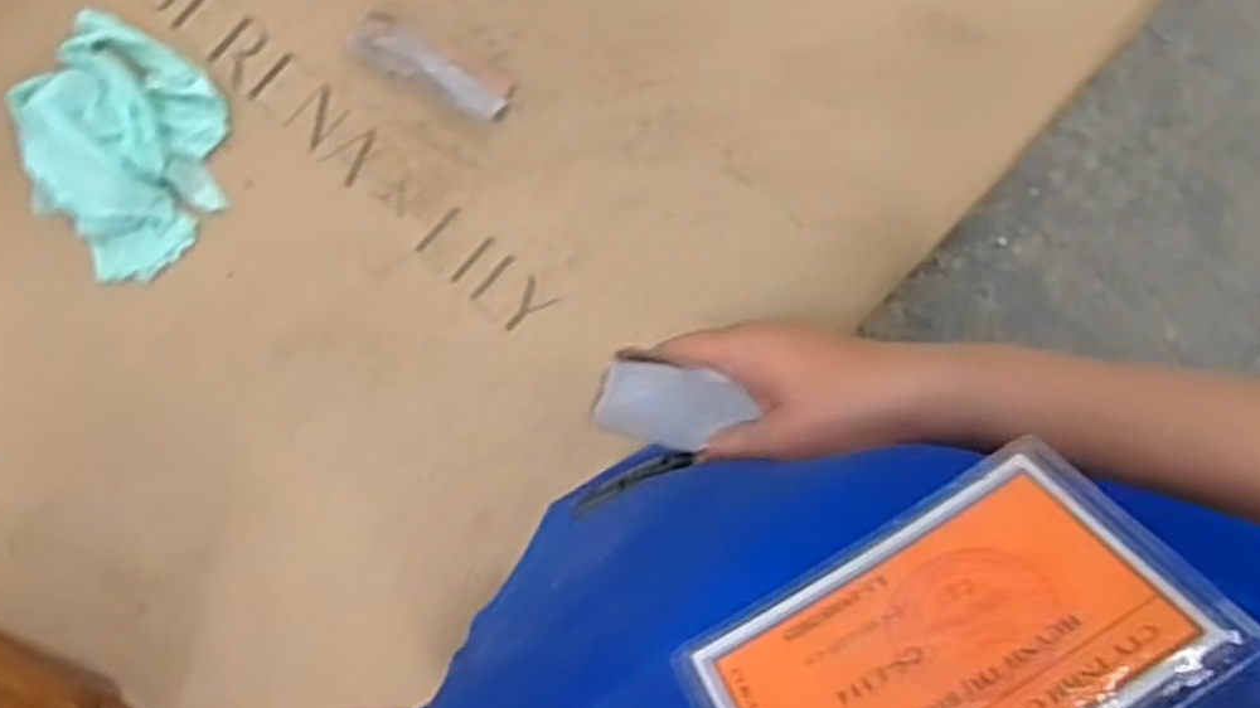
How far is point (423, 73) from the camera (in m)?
0.71
